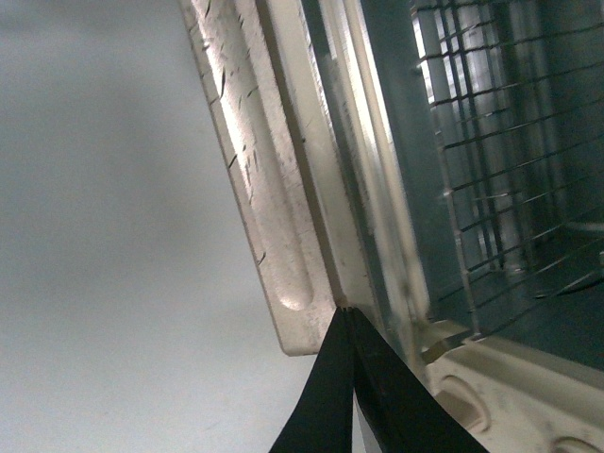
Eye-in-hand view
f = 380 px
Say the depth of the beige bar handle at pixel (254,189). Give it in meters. 0.099 m.
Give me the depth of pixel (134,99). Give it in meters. 0.231 m.
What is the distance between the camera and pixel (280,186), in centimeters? 9.6 cm.
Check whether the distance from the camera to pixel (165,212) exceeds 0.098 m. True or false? True.
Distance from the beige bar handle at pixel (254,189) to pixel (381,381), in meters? 0.056 m.
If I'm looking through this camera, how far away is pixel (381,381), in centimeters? 7.1 cm.
